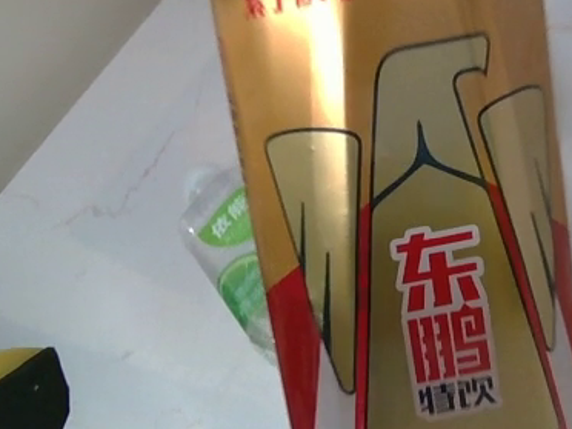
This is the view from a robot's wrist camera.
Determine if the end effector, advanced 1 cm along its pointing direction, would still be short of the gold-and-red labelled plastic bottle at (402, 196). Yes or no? Yes
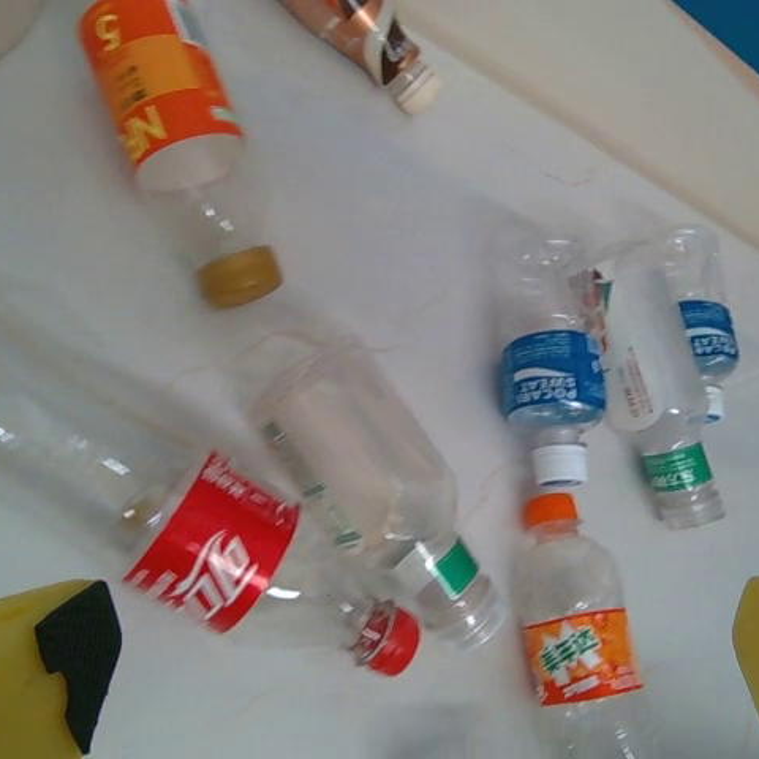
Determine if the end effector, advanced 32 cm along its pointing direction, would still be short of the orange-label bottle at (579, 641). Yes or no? No
